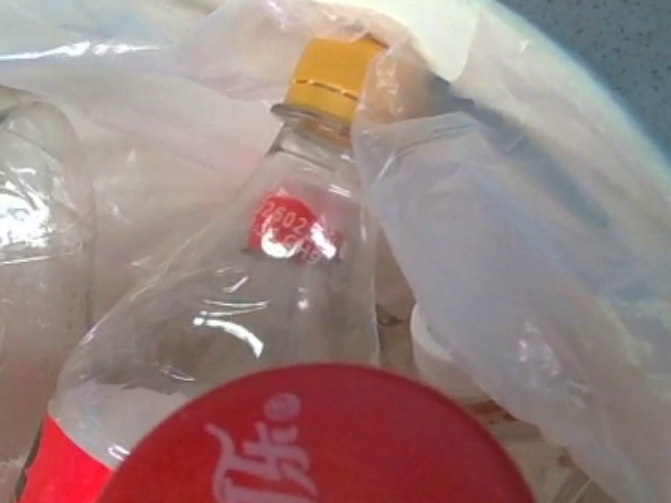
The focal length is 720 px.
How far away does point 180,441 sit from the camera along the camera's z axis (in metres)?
0.064

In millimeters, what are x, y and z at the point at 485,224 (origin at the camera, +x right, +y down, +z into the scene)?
(25, -4, 118)

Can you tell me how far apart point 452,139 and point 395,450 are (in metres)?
0.074

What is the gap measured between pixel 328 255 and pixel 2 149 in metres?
0.076

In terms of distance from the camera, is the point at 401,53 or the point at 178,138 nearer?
the point at 401,53

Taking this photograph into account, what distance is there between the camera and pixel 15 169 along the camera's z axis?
16.2 cm

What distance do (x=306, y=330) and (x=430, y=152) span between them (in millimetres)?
42

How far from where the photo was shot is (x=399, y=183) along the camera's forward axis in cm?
12.9

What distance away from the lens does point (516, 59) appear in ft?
0.383

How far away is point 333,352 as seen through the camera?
142 mm

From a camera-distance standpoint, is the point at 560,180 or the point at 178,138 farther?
the point at 178,138

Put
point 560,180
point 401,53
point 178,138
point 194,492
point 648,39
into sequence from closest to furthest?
point 194,492
point 560,180
point 401,53
point 178,138
point 648,39

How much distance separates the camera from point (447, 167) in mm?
125

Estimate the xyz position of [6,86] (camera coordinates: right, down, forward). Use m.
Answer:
(-0.070, -0.035, 0.158)

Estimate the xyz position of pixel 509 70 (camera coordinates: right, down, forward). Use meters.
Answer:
(0.029, -0.029, 0.119)

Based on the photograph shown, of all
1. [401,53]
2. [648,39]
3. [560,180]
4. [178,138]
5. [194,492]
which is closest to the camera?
[194,492]

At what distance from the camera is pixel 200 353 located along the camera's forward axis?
14.0 centimetres

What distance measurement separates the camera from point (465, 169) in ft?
0.405

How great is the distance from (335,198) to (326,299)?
20 millimetres

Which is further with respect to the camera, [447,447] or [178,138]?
[178,138]

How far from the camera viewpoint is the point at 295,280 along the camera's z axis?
143 mm

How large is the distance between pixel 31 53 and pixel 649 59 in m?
0.380

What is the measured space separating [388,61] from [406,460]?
9.1cm
